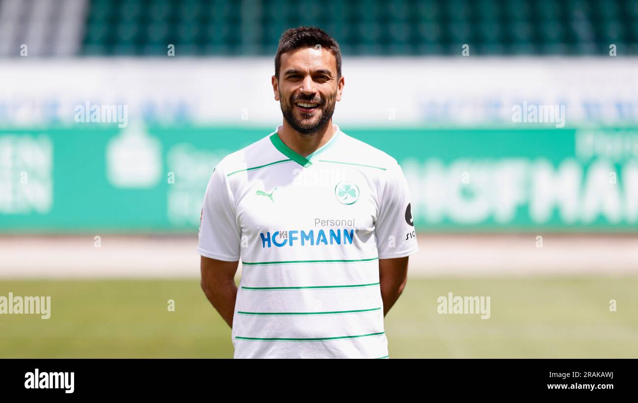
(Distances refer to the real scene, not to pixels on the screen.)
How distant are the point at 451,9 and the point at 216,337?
34.4ft

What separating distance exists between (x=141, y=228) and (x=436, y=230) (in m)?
4.78

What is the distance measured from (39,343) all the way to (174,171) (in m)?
5.40

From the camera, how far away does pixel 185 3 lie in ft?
48.8

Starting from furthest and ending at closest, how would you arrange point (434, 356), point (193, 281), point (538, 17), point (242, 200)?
point (538, 17)
point (193, 281)
point (434, 356)
point (242, 200)

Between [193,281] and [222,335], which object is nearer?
[222,335]

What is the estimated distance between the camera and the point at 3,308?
7.55 m

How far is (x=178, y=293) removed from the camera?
8523 millimetres

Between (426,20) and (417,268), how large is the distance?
6.31 metres

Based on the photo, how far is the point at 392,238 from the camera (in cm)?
258

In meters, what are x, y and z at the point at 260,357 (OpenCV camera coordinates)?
(-0.19, 0.52, 2.35)

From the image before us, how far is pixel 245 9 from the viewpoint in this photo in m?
14.5

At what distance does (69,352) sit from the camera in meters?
5.91

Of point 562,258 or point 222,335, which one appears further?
point 562,258

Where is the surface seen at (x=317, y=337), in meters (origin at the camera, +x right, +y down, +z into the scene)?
(0.00, 0.45, 2.32)

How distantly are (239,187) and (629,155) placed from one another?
397 inches

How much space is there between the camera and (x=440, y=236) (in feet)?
39.2

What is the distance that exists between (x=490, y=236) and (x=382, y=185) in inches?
373

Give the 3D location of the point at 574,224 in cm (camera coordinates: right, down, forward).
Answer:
(415, 37, 1137)

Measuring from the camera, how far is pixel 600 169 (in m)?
11.2

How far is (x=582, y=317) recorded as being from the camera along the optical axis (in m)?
7.20

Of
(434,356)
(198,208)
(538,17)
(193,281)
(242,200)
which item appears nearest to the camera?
(242,200)
